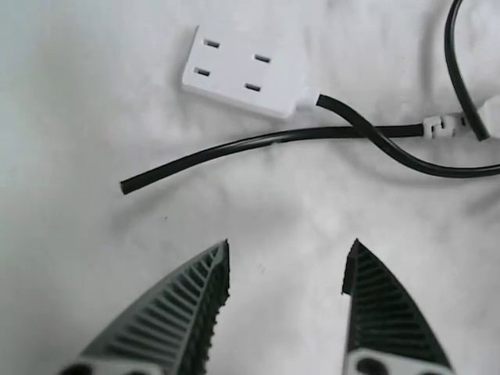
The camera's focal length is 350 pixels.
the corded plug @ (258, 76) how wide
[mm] 26
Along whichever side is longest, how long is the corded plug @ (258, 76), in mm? 47
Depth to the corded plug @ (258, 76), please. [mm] 136
